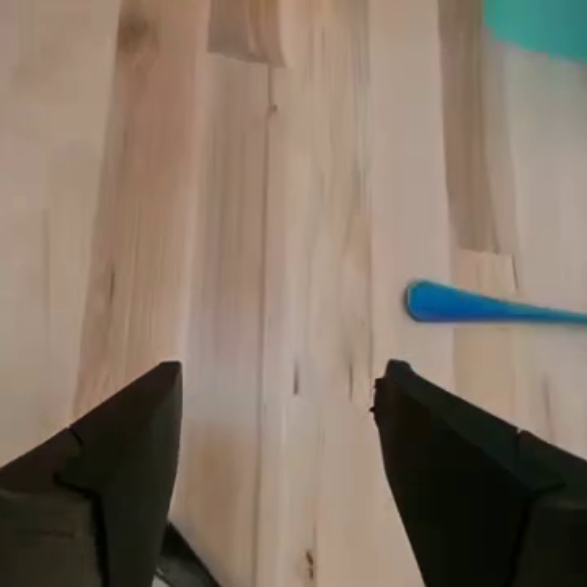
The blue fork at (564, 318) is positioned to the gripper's right.
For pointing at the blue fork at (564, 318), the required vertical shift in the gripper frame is down.
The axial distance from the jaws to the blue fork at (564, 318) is 6.2 inches.
